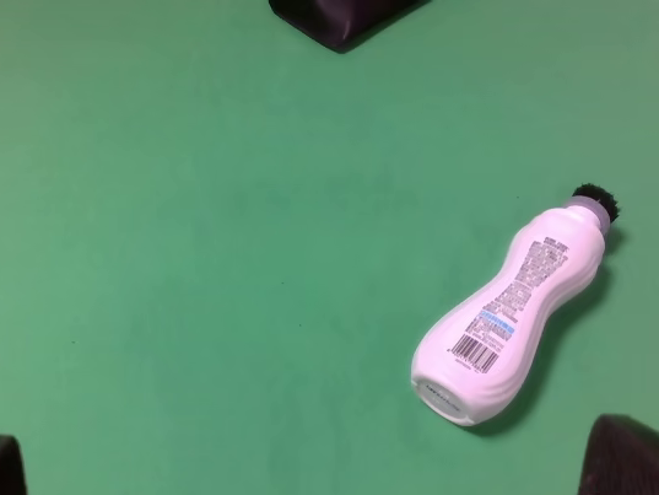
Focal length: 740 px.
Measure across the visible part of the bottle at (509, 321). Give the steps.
Real size ~ 14.4 cm
Edges: (433, 408), (615, 200)
Size in pixels = sqrt((615 - 433)**2 + (408 - 200)**2) = 276 px
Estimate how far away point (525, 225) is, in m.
0.410
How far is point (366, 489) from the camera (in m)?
0.345
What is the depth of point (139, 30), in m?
0.500
